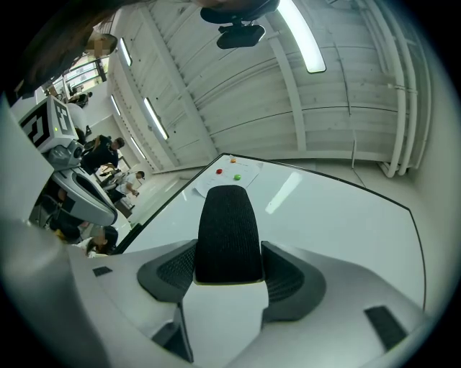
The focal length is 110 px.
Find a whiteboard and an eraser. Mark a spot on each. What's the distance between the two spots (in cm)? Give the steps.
Whiteboard: at (325, 223), depth ≈ 25.5 cm
Eraser: at (224, 233), depth ≈ 9.6 cm
Offset in the image plane ≈ 29.7 cm
Depth offset = 25.5 − 9.6 = 15.9 cm
Distance = √(offset in the image plane² + depth offset²) = √(29.7² + 15.9²) = 33.7 cm
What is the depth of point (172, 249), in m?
0.077
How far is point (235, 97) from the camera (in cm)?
134.8
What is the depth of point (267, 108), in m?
1.256
